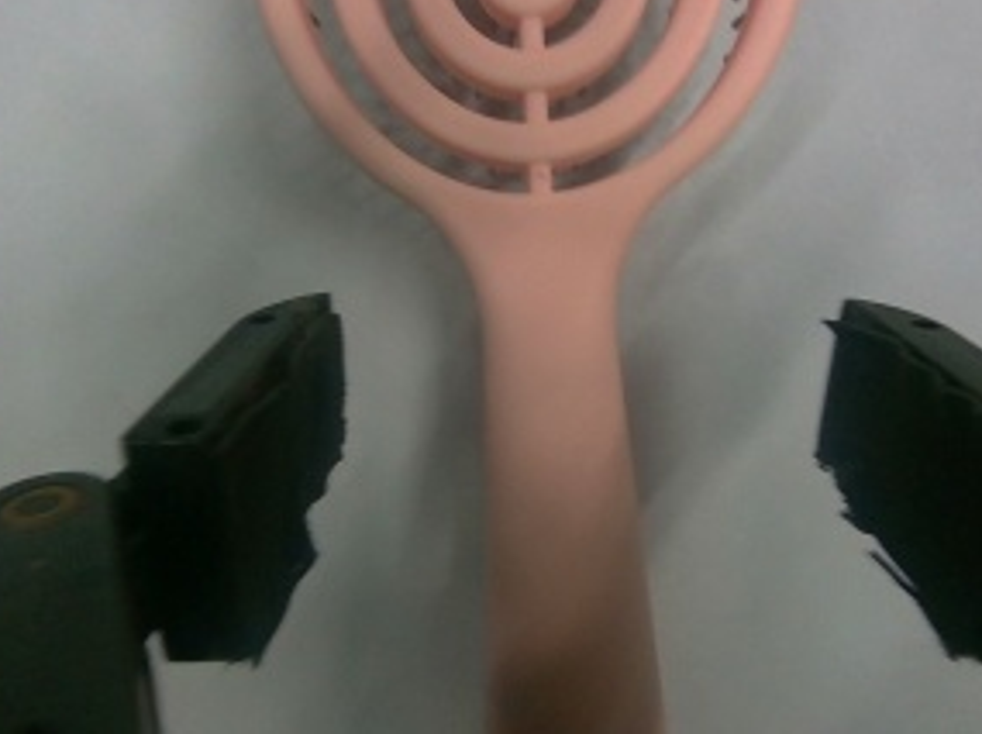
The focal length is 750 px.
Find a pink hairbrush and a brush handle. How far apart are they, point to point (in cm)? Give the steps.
Pink hairbrush: at (473, 74), depth: about 10.2 cm
Brush handle: at (570, 639), depth: about 10.5 cm
Offset across the image: about 7.9 cm
Depth offset = 10.5 - 10.2 = 0.3 cm
Total distance = sqrt(offset across the image^2 + depth offset^2) = sqrt(7.9^2 + 0.3^2) = 7.9 cm
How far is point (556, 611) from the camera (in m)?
0.105
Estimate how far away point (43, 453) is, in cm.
13.7
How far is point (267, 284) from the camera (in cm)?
13.5
